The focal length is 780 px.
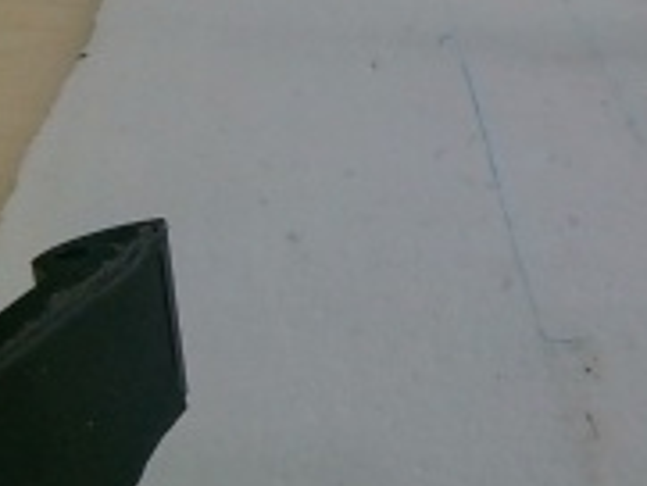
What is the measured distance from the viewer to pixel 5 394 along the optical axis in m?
0.07

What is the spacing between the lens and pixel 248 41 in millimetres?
288

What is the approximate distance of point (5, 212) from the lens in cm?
22.9

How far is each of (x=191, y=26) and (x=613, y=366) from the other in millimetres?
195

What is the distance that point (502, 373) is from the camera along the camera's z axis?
0.18 m

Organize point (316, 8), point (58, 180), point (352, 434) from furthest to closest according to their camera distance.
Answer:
1. point (316, 8)
2. point (58, 180)
3. point (352, 434)

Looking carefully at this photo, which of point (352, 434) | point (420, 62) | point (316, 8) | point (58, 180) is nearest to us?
point (352, 434)

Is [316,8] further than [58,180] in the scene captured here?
Yes

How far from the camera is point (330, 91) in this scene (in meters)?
0.27

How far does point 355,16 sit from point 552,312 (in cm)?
15.7

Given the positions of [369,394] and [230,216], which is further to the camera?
[230,216]

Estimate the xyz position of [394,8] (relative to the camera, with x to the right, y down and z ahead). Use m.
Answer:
(0.029, -0.094, 0.308)

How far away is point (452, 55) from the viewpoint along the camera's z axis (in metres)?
0.28

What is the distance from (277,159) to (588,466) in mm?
128

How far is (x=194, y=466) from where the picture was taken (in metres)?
0.17

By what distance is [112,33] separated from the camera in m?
0.29

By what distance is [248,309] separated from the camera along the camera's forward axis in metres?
0.20

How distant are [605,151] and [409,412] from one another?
0.392ft

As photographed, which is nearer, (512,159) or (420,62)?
(512,159)

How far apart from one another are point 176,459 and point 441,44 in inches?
7.22

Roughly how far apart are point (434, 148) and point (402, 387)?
90 mm

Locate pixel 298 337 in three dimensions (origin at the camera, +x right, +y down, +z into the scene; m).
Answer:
(-0.005, 0.023, 0.195)

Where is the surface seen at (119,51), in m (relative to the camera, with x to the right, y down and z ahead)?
(-0.069, -0.066, 0.283)
